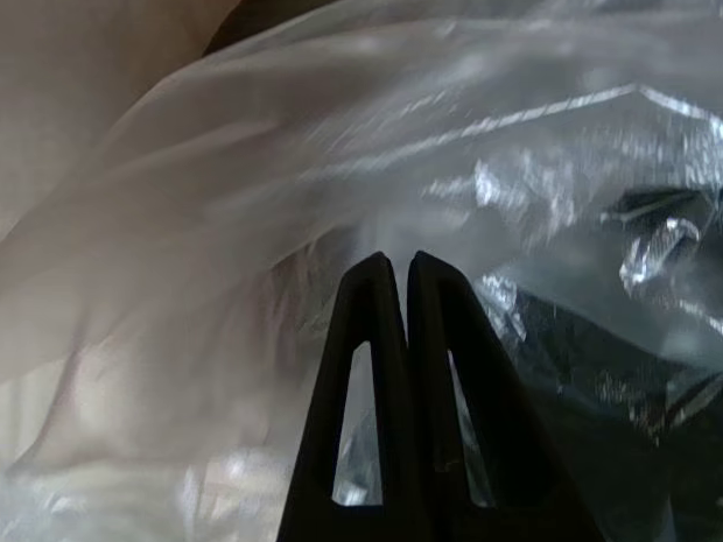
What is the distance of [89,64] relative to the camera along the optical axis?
0.39 metres

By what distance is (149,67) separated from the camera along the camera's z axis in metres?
0.41

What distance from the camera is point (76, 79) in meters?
0.39

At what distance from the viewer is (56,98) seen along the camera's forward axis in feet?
1.29

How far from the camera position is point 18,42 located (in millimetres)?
378

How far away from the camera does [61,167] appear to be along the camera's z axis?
1.324ft

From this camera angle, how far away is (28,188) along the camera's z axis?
399 millimetres

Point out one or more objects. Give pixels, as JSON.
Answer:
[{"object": "new bag", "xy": [520, 152]}]

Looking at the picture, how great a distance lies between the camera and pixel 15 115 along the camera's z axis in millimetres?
386
